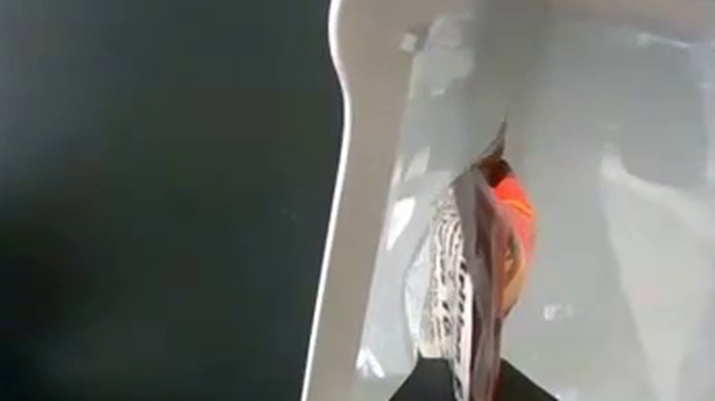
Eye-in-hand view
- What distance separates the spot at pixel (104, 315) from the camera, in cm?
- Roughly 23.2 cm from the viewpoint.
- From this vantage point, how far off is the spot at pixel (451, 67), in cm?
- Approximately 19.0 cm.
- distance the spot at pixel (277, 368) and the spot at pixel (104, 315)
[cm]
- Close to 6.2 cm.
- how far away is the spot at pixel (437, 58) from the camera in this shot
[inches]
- 7.5 in.
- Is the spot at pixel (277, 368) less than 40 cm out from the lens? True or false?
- True.
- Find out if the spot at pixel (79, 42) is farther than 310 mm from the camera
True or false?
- False.
